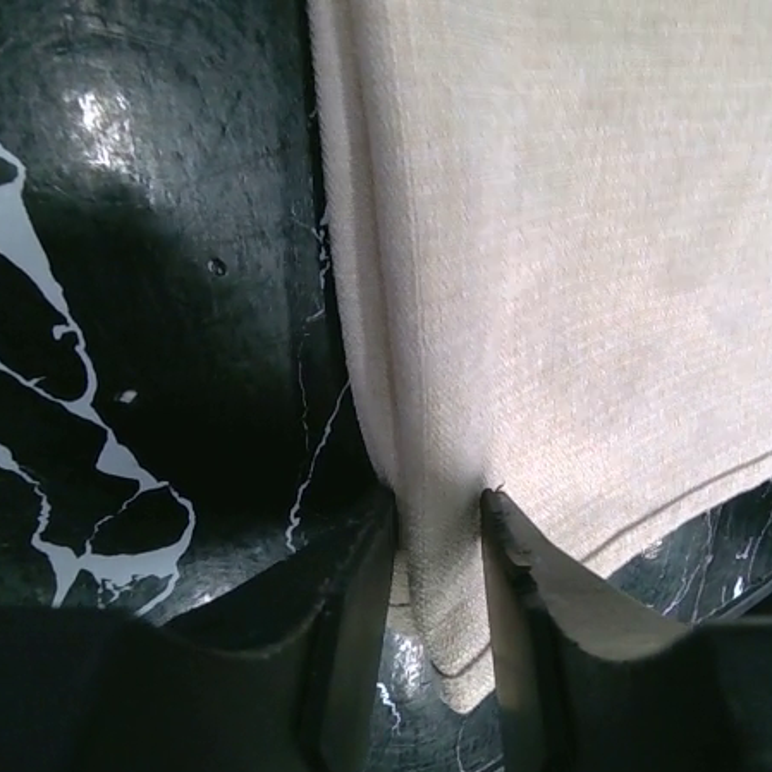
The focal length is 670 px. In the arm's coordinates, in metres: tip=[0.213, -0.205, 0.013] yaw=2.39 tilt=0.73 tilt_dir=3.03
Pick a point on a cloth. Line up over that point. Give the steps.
Cloth: at (635, 224)
Going straight down, the gripper lands at: (432, 505)
Offset right in the image ~ 0.063 m
Offset up in the image ~ 0.054 m
Image right, in the arm's axes = (cos(yaw), sin(yaw)) = (cos(2.39), sin(2.39)) = (-0.731, 0.683)
Image up, in the arm's axes = (-sin(yaw), cos(yaw)) = (-0.683, -0.731)
Move = offset right * image right + offset up * image up = 0.063 * (-0.731, 0.683) + 0.054 * (-0.683, -0.731) = (-0.083, 0.004) m
Goal = tip + move = (0.213, -0.205) + (-0.083, 0.004) = (0.130, -0.201) m
Distance to move = sqrt((-0.083)**2 + 0.004**2) = 0.083 m
Lined up before the move (within 0.02 m)? 0.083 >= 0.02, so no
